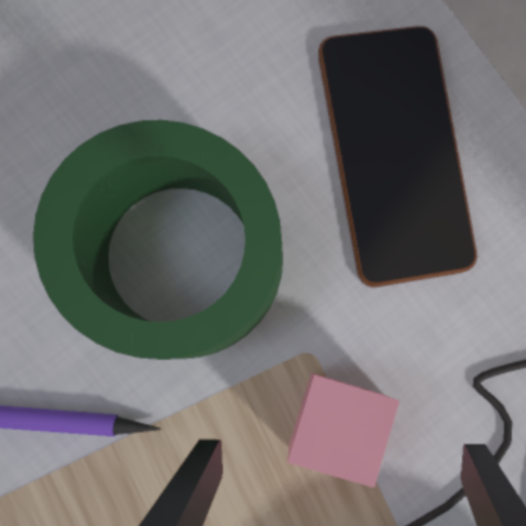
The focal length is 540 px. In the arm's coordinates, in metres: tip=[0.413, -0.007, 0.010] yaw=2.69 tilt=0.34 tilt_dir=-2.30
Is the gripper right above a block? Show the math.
Block: at (342, 430)
Spot straight below the gripper: (321, 418)
Offset right in the image: about 0.010 m
Offset up in the image: about -0.005 m
Image right, in the arm's axes = (cos(yaw), sin(yaw)) = (cos(2.69), sin(2.69)) = (-0.900, 0.436)
Image up, in the arm's axes = (-sin(yaw), cos(yaw)) = (-0.436, -0.900)
Move = offset right * image right + offset up * image up = 0.010 * (-0.900, 0.436) + (-0.005) * (-0.436, -0.900) = (-0.007, 0.009) m
New position = tip + move = (0.413, -0.007) + (-0.007, 0.009) = (0.406, 0.002) m
Distance to move = sqrt((-0.007)^2 + 0.009^2) = 0.011 m
Lined up (within 0.02 m)? 0.011 < 0.02, so yes
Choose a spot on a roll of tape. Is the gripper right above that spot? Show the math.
Roll of tape: at (105, 198)
Spot straight below the gripper: (321, 418)
Offset right in the image: about -0.107 m
Offset up in the image: about 0.103 m
Image right, in the arm's axes = (cos(yaw), sin(yaw)) = (cos(2.69), sin(2.69)) = (-0.900, 0.436)
Image up, in the arm's axes = (-sin(yaw), cos(yaw)) = (-0.436, -0.900)
Move = offset right * image right + offset up * image up = -0.107 * (-0.900, 0.436) + 0.103 * (-0.436, -0.900) = (0.051, -0.139) m
New position = tip + move = (0.413, -0.007) + (0.051, -0.139) = (0.464, -0.146) m
Distance to move = sqrt(0.051^2 + (-0.139)^2) = 0.148 m
Lined up (within 0.02 m)? 0.148 >= 0.02, so no
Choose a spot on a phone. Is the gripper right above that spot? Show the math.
Phone: at (396, 155)
Spot straight below the gripper: (321, 418)
Offset right in the image: about 0.041 m
Offset up in the image: about 0.141 m
Image right, in the arm's axes = (cos(yaw), sin(yaw)) = (cos(2.69), sin(2.69)) = (-0.900, 0.436)
Image up, in the arm's axes = (-sin(yaw), cos(yaw)) = (-0.436, -0.900)
Move = offset right * image right + offset up * image up = 0.041 * (-0.900, 0.436) + 0.141 * (-0.436, -0.900) = (-0.098, -0.109) m
New position = tip + move = (0.413, -0.007) + (-0.098, -0.109) = (0.315, -0.116) m
Distance to move = sqrt((-0.098)^2 + (-0.109)^2) = 0.147 m
Lined up (within 0.02 m)? 0.147 >= 0.02, so no
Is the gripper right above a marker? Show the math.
Marker: at (20, 417)
Spot straight below the gripper: (321, 418)
Offset right in the image: about -0.149 m
Offset up in the image: about -0.004 m
Image right, in the arm's axes = (cos(yaw), sin(yaw)) = (cos(2.69), sin(2.69)) = (-0.900, 0.436)
Image up, in the arm's axes = (-sin(yaw), cos(yaw)) = (-0.436, -0.900)
Move = offset right * image right + offset up * image up = -0.149 * (-0.900, 0.436) + (-0.004) * (-0.436, -0.900) = (0.136, -0.061) m
New position = tip + move = (0.413, -0.007) + (0.136, -0.061) = (0.549, -0.068) m
Distance to move = sqrt(0.136^2 + (-0.061)^2) = 0.149 m
Lined up (within 0.02 m)? 0.149 >= 0.02, so no
